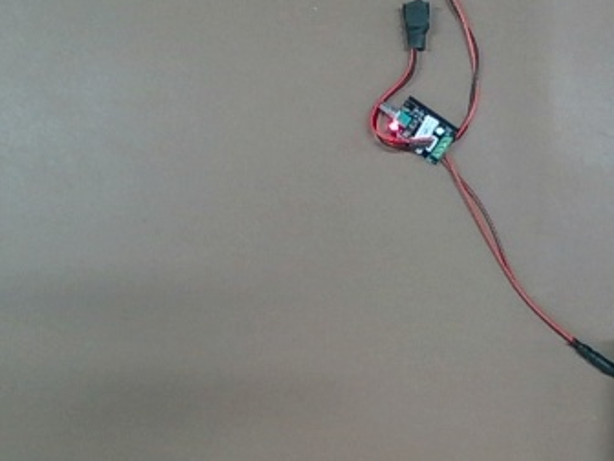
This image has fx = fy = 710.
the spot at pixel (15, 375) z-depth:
63.5 centimetres
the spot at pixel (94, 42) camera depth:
61.1 centimetres
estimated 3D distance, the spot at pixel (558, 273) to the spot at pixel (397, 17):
24.9 centimetres
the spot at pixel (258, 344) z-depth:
60.8 centimetres
